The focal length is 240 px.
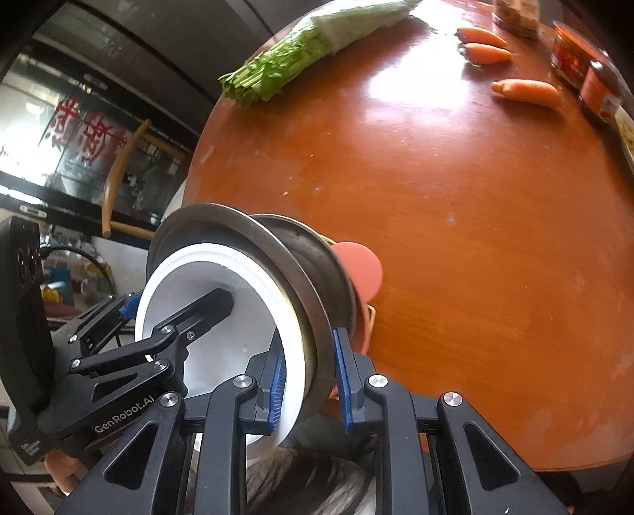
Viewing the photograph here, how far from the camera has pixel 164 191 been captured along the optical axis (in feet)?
3.872

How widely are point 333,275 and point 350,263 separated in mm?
27

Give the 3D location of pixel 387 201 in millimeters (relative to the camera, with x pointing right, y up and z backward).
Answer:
(66, 62, -202)

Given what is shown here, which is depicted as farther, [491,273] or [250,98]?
[250,98]

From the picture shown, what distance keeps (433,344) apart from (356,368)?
4.59 inches

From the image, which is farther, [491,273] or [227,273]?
[491,273]

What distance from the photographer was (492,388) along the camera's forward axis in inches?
5.62

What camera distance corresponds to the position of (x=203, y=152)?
318 mm

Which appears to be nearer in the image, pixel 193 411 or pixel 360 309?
pixel 193 411

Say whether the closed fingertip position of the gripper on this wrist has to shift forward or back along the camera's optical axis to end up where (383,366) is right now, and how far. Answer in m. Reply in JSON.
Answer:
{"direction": "forward", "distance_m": 0.054}

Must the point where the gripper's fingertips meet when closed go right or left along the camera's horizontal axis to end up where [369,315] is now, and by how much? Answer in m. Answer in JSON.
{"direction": "right", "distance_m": 0.038}

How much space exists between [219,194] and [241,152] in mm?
63

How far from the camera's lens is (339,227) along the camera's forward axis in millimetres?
216

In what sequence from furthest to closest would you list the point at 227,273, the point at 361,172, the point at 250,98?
the point at 250,98 > the point at 361,172 > the point at 227,273

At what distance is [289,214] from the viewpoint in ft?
0.779

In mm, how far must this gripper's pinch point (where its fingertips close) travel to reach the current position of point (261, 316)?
33

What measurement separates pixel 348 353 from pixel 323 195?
169 mm

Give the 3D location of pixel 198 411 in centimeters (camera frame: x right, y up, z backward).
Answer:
(-3.8, -4.6, -6.5)

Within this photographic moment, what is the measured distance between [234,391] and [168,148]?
1.092 m

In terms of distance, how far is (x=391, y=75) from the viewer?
220mm

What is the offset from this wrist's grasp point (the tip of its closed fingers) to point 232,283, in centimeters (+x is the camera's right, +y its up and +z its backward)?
(-4.8, 2.9, -0.8)

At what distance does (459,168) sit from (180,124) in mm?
1727

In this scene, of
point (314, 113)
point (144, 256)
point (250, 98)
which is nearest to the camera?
point (314, 113)

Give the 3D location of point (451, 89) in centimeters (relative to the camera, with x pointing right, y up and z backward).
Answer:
(15.9, 20.8, -18.8)

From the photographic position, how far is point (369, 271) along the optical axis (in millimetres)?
168

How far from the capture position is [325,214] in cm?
22.3

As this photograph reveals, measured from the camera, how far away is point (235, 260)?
103 millimetres
